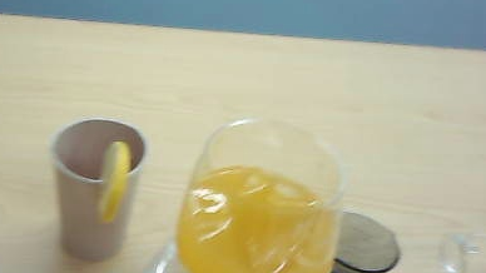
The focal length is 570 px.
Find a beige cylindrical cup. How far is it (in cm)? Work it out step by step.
Pixel: (92, 239)
Endpoints: (71, 253), (106, 119)
Apparent span = √((106 - 71)² + (253 - 119)²) = 138 px
Physical span ≈ 10.7 cm
Depth = focal length · physical span / apparent span = 570 · 10.7 / 138 = 44.2 cm
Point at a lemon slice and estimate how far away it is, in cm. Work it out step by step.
Pixel: (117, 155)
Endpoints: (111, 221), (118, 141)
Apparent span = √((118 - 111)² + (221 - 141)²) = 80 px
Physical span ≈ 5.2 cm
Depth = focal length · physical span / apparent span = 570 · 5.2 / 80 = 37.0 cm
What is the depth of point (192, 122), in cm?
62.2
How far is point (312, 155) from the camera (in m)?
0.594
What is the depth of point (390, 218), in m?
0.528
